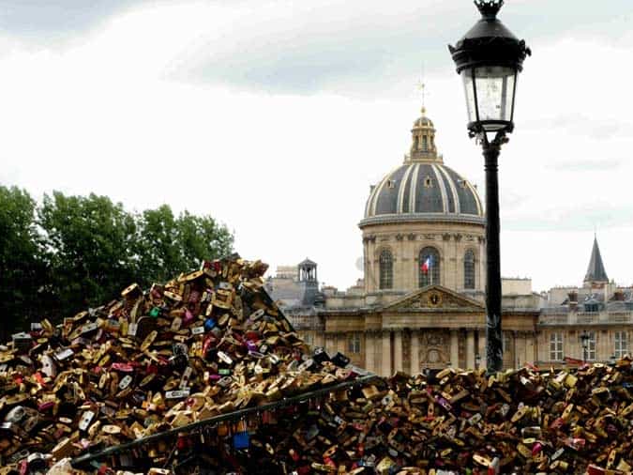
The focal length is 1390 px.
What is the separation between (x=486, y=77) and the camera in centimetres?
1138

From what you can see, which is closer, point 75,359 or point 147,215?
point 75,359

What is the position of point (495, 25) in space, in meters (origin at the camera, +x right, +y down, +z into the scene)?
(1.49, -1.76, 11.55)

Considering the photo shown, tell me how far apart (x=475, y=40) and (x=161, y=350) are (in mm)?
3769

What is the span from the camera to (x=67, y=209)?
2051 inches

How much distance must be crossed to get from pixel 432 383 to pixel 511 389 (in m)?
0.68

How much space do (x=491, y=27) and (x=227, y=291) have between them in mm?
3361

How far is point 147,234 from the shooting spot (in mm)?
53606

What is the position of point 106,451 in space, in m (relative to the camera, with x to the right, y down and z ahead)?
(-1.55, 1.58, 10.36)

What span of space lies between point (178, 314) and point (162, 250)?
41.0 meters

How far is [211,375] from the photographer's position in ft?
38.2

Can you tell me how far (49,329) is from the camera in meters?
12.5

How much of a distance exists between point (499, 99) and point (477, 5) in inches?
35.1

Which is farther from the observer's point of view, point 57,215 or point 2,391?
point 57,215

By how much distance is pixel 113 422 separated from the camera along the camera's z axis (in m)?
11.1

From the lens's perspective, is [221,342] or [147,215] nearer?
[221,342]

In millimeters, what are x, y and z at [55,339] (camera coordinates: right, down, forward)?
(-2320, 906, 12509)

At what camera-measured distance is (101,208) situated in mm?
52958

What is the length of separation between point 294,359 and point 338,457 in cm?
108

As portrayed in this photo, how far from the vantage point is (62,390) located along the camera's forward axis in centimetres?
1156

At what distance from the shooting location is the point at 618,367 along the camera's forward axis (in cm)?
1202
